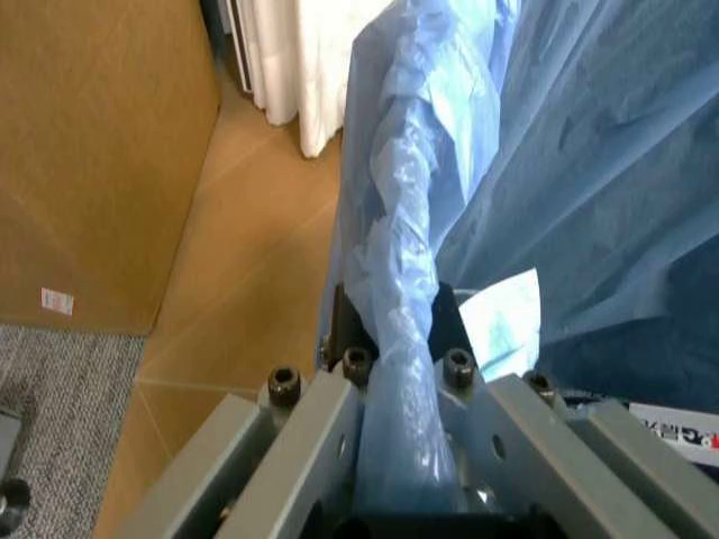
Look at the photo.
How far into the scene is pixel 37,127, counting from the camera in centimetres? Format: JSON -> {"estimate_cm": 27.5}
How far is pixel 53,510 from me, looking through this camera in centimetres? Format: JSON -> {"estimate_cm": 39.0}
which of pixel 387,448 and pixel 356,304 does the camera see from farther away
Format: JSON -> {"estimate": "pixel 356,304"}
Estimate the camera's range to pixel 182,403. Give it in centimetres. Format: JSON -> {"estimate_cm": 43.6}
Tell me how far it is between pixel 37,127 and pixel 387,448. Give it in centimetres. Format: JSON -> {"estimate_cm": 33.6}
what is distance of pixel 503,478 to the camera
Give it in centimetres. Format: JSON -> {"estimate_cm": 7.9}
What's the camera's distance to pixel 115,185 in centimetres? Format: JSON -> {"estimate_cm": 36.4}
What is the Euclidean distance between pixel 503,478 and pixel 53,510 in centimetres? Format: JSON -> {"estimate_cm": 50.1}
